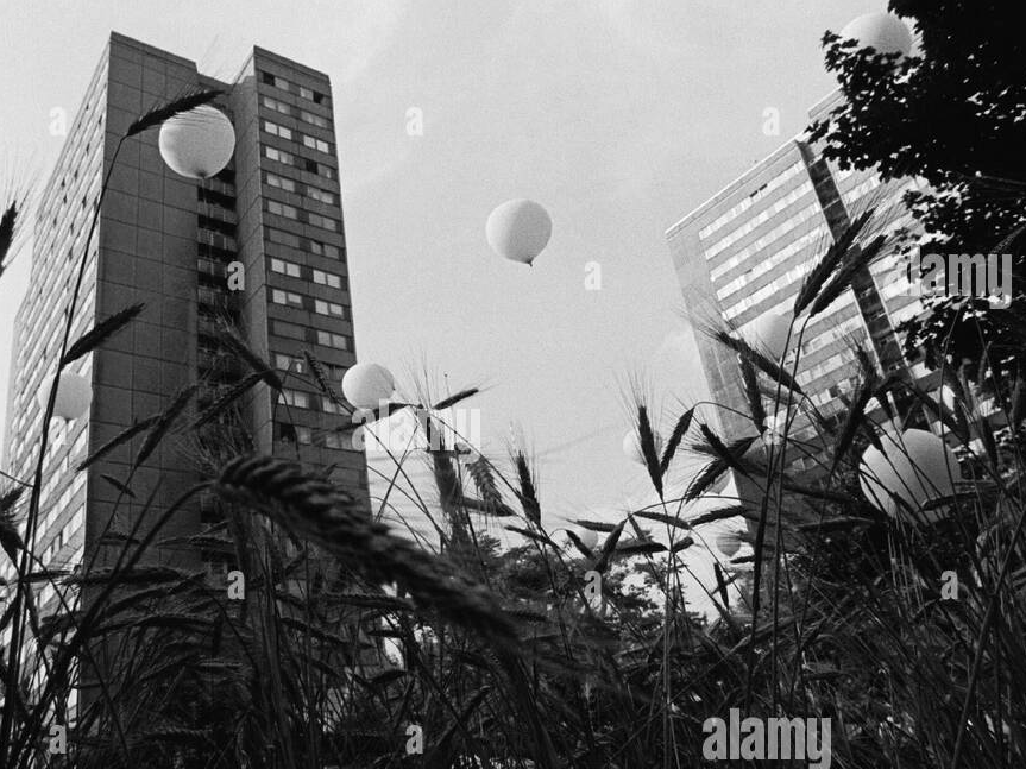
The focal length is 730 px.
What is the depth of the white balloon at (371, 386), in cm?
391.2
